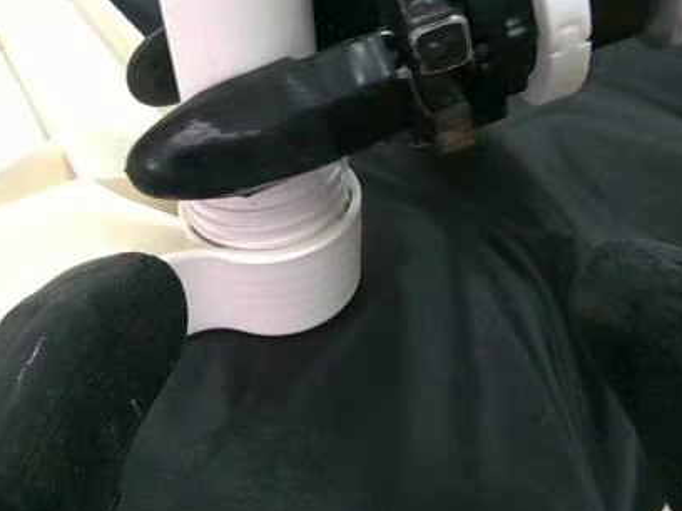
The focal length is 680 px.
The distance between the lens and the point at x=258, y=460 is 0.19 m.
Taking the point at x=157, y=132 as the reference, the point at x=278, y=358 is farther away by 0.05 m.
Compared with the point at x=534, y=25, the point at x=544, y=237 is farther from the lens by 0.10 m.
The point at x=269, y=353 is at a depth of 0.21 m.
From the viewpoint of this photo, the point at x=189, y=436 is 0.19 m away.
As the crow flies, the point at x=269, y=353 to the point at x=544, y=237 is 0.11 m.
